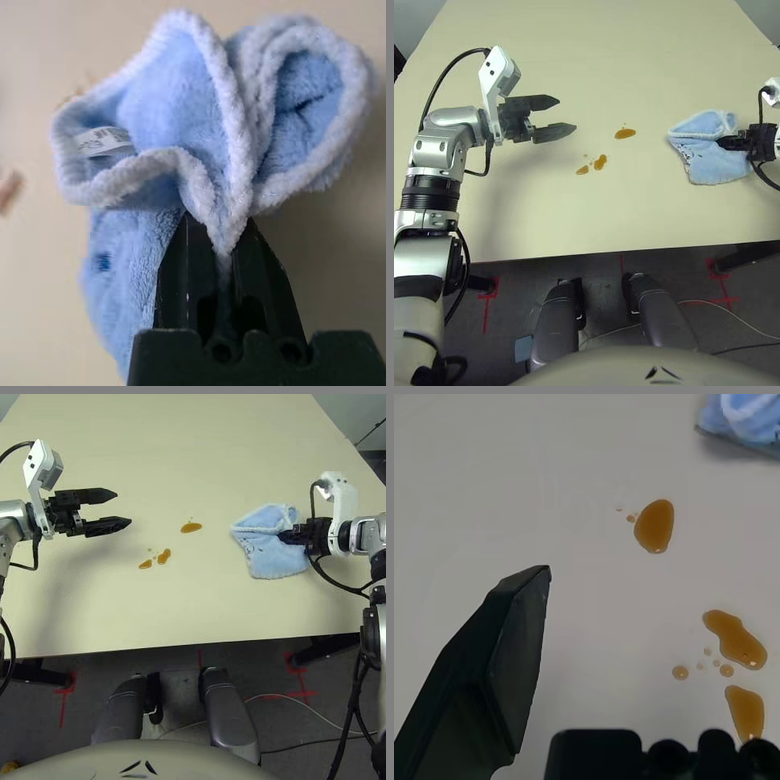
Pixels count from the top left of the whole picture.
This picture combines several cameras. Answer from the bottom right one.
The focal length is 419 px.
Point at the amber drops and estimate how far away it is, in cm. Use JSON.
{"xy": [653, 525], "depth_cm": 33.3}
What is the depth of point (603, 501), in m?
0.351
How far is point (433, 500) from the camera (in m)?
0.349
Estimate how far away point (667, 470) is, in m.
0.379
